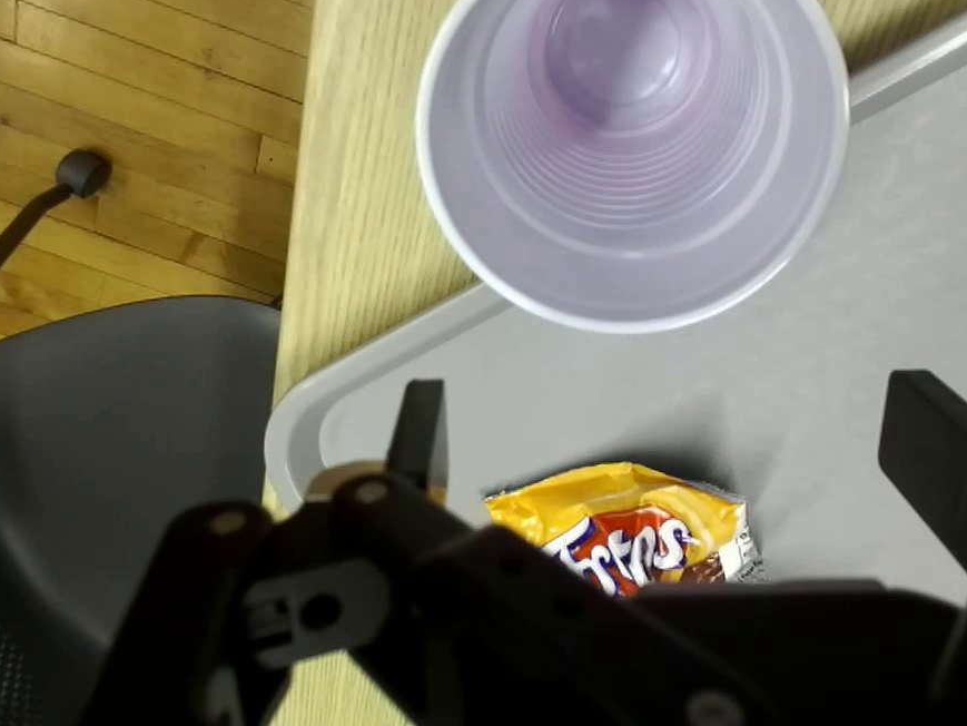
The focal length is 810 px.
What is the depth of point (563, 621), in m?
0.08
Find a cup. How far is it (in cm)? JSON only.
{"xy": [628, 203], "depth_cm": 24.1}
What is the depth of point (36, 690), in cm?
82.6
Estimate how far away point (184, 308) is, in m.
0.69
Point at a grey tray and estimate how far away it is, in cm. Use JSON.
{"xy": [961, 236], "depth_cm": 29.3}
